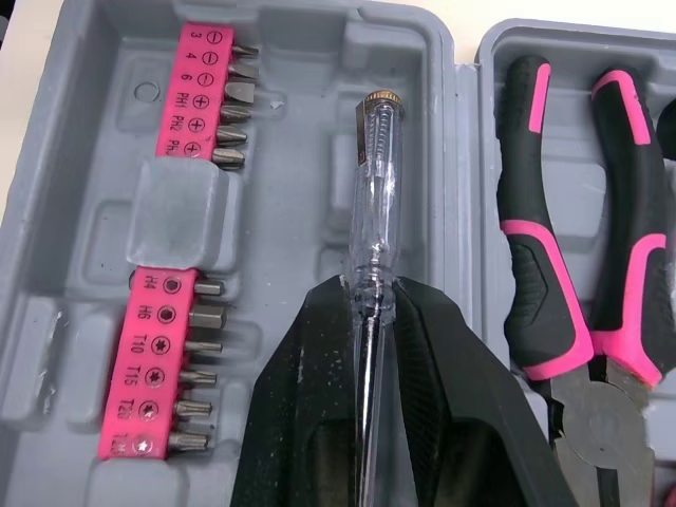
The z-distance from the camera to the spot at 77,245 is 12.0 cm.
The real-world distance between the spot at 77,245 and the spot at 437,284 is approximately 10.3 cm.
The vector from the spot at 560,310 to the spot at 547,333 has a length of 0.7 cm.
Between the spot at 578,68 and the spot at 547,333, the nearer to the camera turns out to be the spot at 547,333.
